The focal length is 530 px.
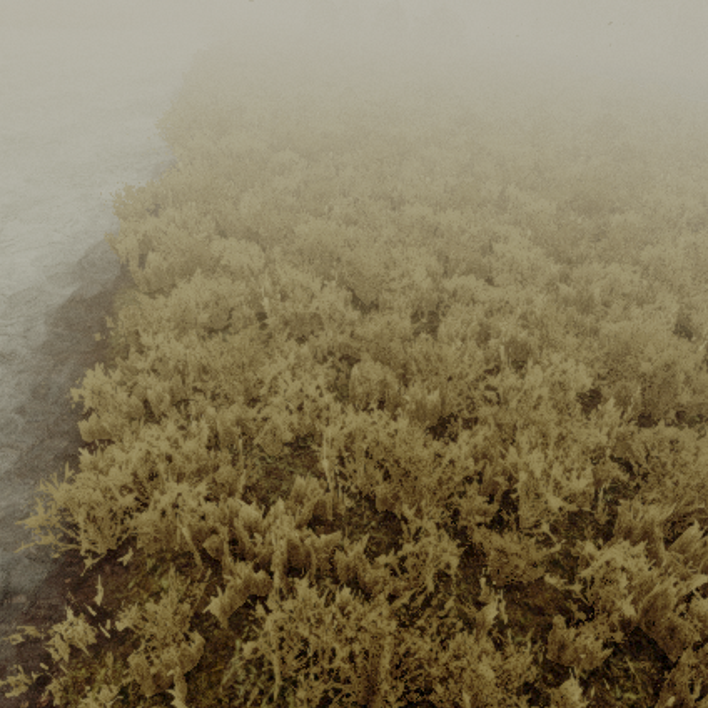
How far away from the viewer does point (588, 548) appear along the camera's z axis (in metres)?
3.05

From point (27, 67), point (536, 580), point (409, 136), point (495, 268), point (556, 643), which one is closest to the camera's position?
point (556, 643)

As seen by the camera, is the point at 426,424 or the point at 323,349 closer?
the point at 426,424

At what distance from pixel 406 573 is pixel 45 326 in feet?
14.4

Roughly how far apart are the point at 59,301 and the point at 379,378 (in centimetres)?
380

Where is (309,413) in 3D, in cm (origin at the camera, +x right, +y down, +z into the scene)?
(-32, 43, 419)

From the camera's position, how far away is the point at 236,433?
162 inches

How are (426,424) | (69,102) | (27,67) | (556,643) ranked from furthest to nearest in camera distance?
1. (27,67)
2. (69,102)
3. (426,424)
4. (556,643)

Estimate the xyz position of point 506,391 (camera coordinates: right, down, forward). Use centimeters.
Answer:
(134, 31, 458)

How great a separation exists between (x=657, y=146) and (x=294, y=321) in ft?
36.6

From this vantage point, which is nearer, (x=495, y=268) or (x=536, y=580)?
(x=536, y=580)

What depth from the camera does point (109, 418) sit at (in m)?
4.16

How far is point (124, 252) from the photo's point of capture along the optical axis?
637 cm

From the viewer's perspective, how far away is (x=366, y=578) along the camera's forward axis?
3.20 metres

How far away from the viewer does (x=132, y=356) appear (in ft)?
15.6

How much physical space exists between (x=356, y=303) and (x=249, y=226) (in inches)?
82.3

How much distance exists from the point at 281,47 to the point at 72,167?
66.2ft

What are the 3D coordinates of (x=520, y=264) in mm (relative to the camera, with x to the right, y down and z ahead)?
(2029, -1099, 6273)

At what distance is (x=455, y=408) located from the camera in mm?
4391

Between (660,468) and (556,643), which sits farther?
(660,468)

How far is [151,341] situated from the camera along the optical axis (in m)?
4.62

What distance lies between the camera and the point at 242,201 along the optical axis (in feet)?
26.6
